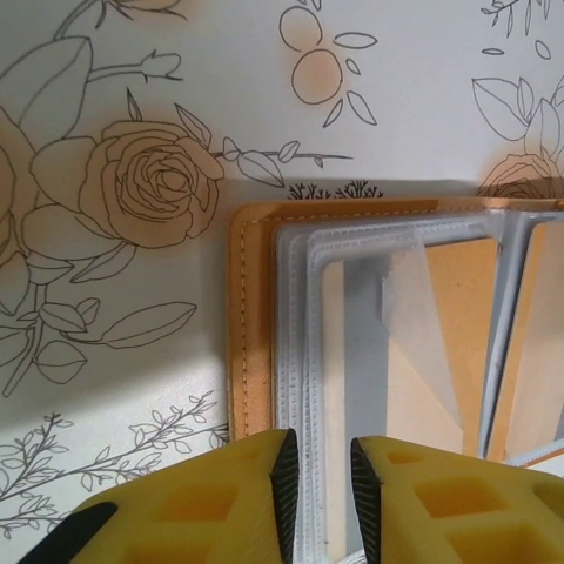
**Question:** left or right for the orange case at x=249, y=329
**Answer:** Left for the orange case at x=249, y=329.

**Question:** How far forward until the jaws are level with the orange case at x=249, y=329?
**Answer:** Estimated 2.1cm.

